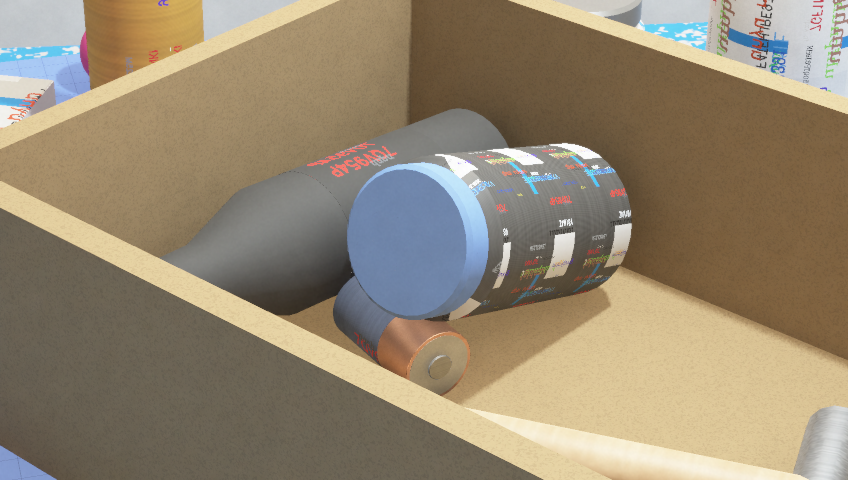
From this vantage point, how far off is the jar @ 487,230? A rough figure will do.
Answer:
81cm
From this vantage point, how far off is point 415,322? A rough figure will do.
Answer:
84cm
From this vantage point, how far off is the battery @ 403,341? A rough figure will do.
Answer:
84cm
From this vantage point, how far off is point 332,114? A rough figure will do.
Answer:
95cm
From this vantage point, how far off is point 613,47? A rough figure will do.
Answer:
90cm
